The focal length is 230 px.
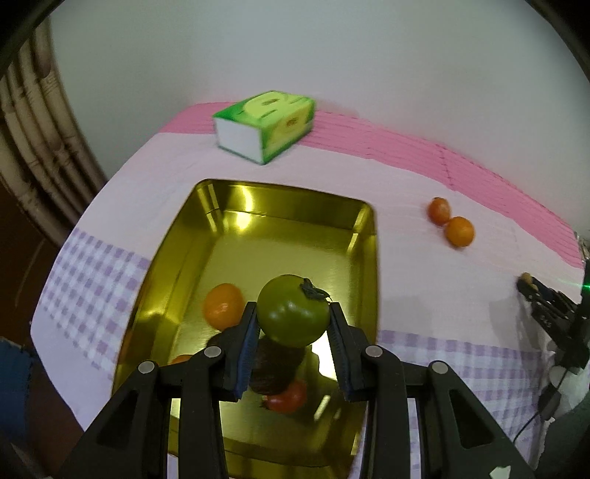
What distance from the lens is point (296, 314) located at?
9.4 cm

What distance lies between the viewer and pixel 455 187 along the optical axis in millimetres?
297

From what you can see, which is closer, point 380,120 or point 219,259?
point 219,259

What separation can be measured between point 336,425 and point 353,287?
0.409ft

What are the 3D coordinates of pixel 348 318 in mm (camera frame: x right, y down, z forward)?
(48, 60, 188)

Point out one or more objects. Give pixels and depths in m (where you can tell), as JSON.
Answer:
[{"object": "red-orange fruit", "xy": [439, 210], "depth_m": 0.237}, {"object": "dark fruit", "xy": [273, 372]}, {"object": "green tissue box", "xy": [265, 125], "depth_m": 0.248}, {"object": "green tomato", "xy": [293, 311], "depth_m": 0.094}, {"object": "red tomato", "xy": [288, 397], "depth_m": 0.130}, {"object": "gold tin tray", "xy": [258, 206], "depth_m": 0.229}]

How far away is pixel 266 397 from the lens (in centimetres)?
13.2

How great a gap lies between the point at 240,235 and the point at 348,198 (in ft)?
0.371

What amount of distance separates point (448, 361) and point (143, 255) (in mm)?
335

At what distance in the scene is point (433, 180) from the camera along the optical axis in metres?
0.299

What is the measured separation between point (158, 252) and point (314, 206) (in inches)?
5.77

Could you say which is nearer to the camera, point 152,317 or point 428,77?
point 152,317

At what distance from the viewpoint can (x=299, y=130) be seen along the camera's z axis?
31.2cm

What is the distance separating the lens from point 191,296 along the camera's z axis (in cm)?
19.1

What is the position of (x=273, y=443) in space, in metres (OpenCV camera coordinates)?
(-0.016, 0.151, 0.130)

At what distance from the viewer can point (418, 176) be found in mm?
300

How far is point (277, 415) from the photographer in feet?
0.471

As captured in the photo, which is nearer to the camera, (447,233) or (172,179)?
(447,233)
